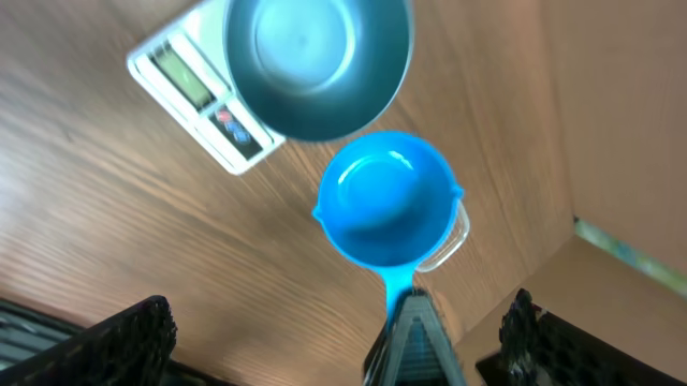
camera to the spot at pixel 333,145 distance pls
[cm] Tell me briefly. -> About 45.5 centimetres.
What's the z-distance of the spot at pixel 235,296 from the camera, in cm? Tell me briefly. -> Looks like 49.4 centimetres.
Which is closest to the camera between the spot at pixel 107,314 and the spot at pixel 92,36? Tell me briefly. -> The spot at pixel 92,36 is nearer.
What's the distance to the spot at pixel 177,83 from the camera position, in cm? Tell me briefly. -> The camera is 32.7 centimetres from the spot at pixel 177,83.
How far away from the viewer does the spot at pixel 189,23 sit, in cm? Tell me briefly. -> 30.6 centimetres.
What's the camera depth reading for the spot at pixel 652,357, in cm? Tell me briefly. -> The camera is 67.9 centimetres from the spot at pixel 652,357.
